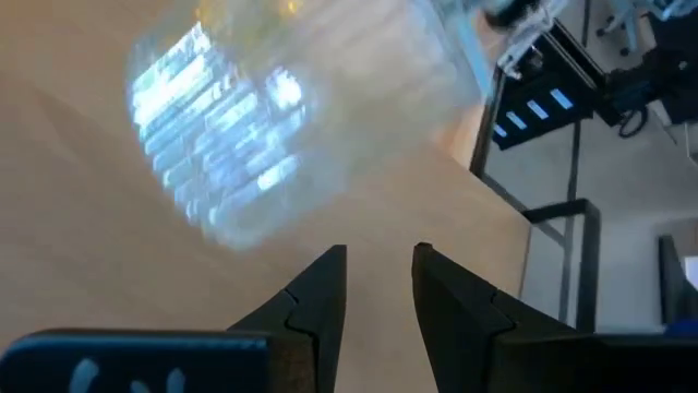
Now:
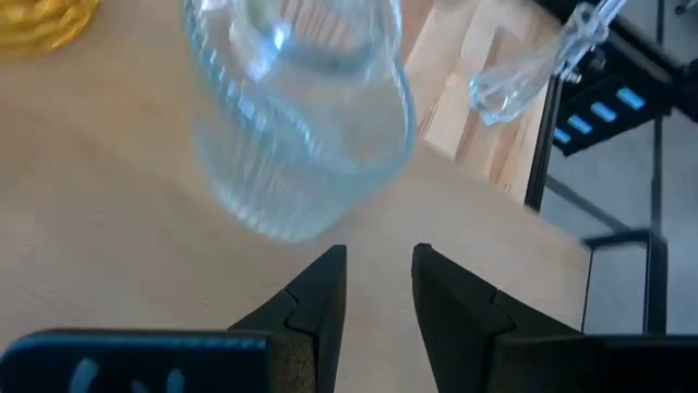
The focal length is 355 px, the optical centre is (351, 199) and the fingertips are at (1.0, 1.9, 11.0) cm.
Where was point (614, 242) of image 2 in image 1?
[553, 215]
